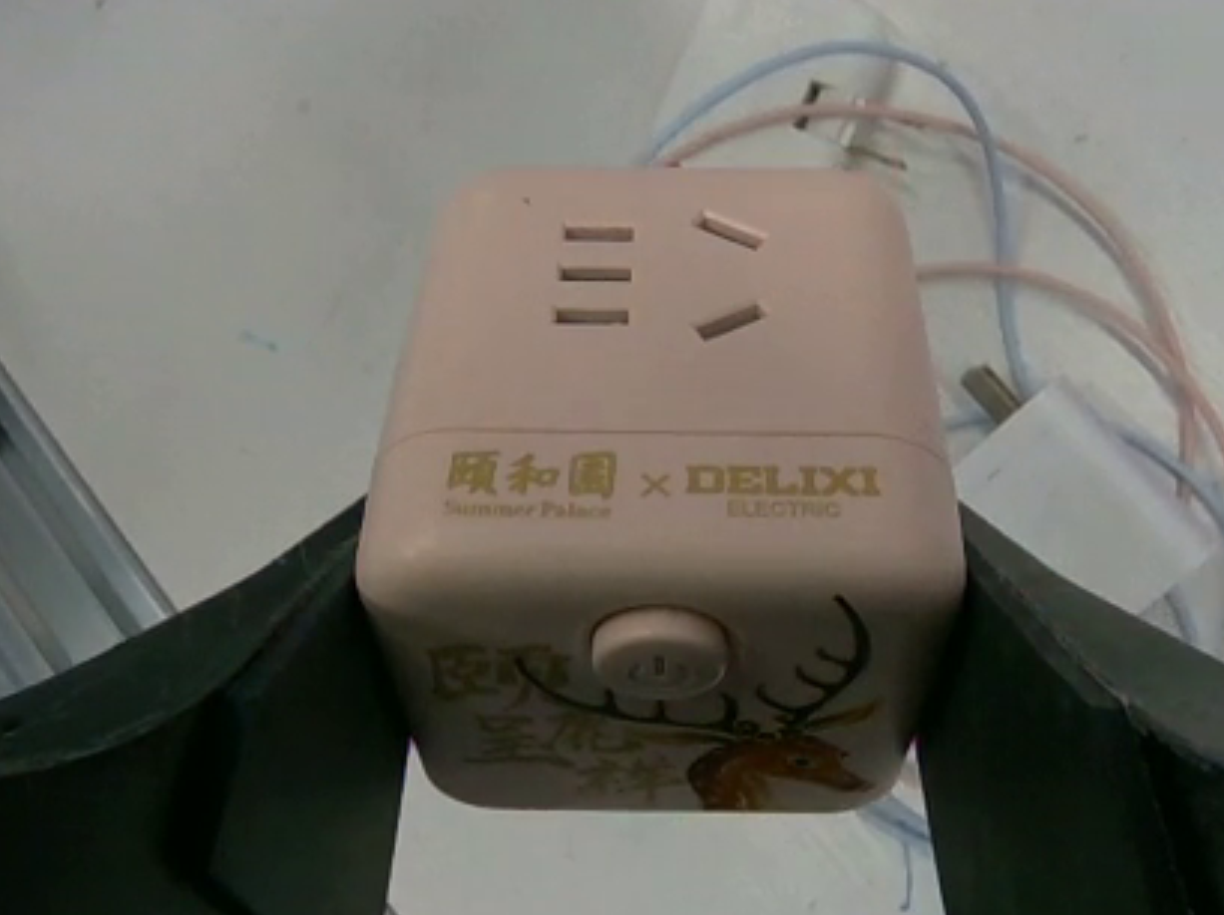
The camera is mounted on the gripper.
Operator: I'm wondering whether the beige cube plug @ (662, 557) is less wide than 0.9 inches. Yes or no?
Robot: No.
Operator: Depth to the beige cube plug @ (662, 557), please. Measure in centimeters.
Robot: ~10.1 centimeters.
